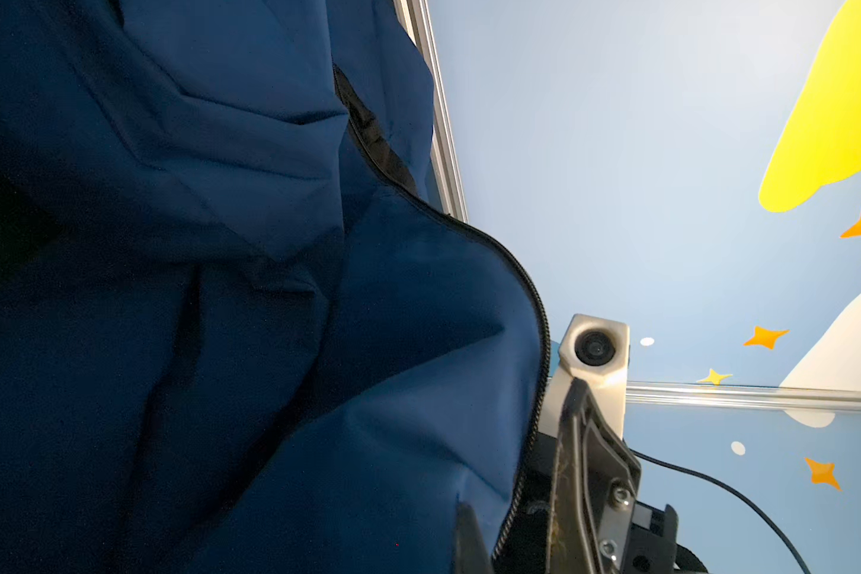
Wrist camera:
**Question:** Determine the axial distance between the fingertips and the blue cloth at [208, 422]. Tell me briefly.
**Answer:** Around 86 mm forward.

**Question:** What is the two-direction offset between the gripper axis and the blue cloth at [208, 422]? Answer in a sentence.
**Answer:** You'd move 113 mm left and 50 mm down.

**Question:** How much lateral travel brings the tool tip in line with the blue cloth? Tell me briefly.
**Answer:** Best guess: 113 mm left.

